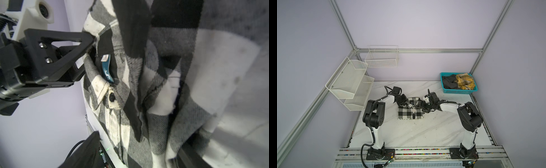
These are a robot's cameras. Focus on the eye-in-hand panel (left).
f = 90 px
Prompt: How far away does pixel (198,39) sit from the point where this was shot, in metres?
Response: approximately 0.063 metres

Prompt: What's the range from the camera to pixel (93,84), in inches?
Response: approximately 5.5 inches

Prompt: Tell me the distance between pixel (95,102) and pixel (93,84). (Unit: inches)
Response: approximately 1.2 inches

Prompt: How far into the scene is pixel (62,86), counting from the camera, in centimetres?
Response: approximately 17.4 centimetres

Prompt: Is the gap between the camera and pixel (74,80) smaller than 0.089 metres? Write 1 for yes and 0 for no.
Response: 0

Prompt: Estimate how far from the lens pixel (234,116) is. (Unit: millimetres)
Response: approximately 74 millimetres

